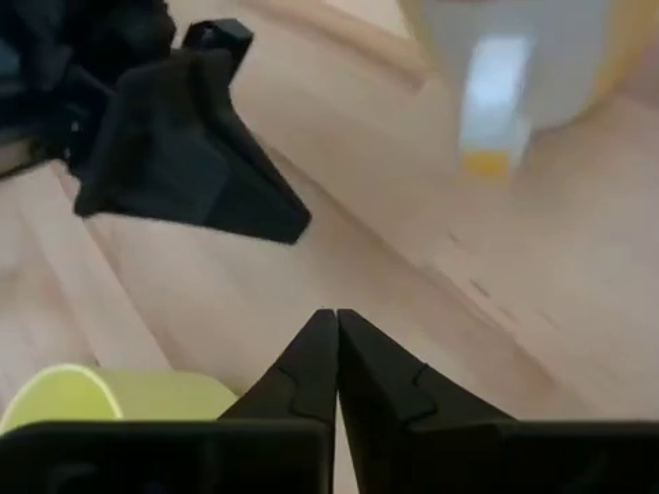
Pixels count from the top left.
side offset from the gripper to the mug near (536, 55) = right 6.2 cm
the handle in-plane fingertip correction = right 4.8 cm, then up 4.4 cm
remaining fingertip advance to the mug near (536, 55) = 5.1 cm
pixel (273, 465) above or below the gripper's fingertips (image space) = below
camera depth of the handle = 13.1 cm
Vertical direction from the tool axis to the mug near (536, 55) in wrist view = up
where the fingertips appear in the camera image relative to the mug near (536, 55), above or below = below
